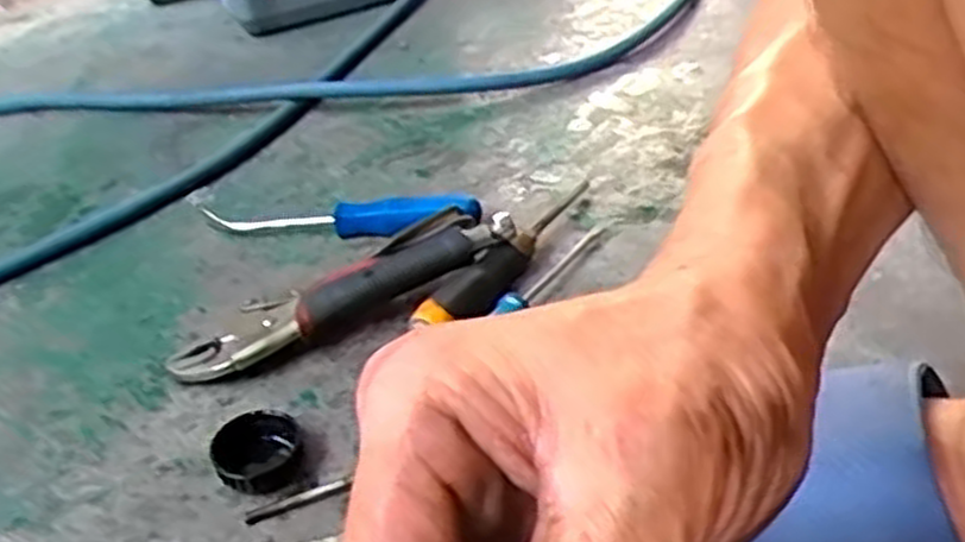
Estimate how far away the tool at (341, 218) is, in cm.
65.9
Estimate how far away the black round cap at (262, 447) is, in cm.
49.1
